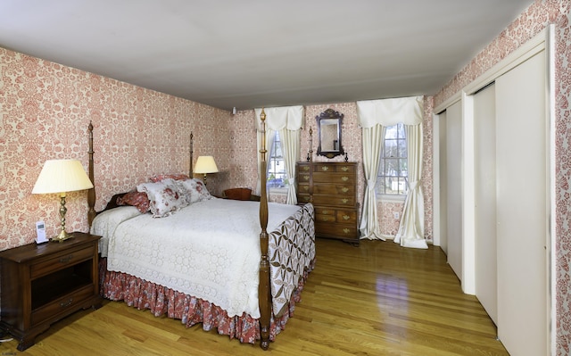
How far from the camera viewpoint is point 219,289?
6.77 feet

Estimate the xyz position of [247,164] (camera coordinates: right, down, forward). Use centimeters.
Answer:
(-80, -28, 532)

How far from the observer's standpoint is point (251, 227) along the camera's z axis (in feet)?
7.56

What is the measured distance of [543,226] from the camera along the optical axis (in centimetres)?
147

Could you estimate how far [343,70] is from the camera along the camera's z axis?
9.16ft

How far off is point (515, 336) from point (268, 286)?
1792 mm

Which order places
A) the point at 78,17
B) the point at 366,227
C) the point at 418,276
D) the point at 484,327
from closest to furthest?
the point at 78,17 < the point at 484,327 < the point at 418,276 < the point at 366,227

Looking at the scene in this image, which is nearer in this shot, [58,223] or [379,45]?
[379,45]

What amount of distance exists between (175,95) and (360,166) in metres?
3.32

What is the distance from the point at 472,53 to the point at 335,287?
8.96ft

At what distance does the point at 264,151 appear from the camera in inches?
82.5

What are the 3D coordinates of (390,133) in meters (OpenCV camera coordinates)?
(1.86, -0.79, 4.46)

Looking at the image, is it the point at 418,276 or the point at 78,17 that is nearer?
the point at 78,17

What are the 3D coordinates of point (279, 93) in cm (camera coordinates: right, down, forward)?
(-9, -128, 379)

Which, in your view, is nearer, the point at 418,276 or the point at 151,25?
the point at 151,25

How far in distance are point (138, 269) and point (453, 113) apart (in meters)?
3.91

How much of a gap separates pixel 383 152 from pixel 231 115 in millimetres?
3135

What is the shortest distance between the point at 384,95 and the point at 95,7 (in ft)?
12.1

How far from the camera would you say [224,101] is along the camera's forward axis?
4297 millimetres

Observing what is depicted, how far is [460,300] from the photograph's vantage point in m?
2.55

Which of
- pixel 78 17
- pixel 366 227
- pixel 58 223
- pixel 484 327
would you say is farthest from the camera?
pixel 366 227

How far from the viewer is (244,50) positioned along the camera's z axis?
7.41ft

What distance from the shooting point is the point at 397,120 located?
417 centimetres
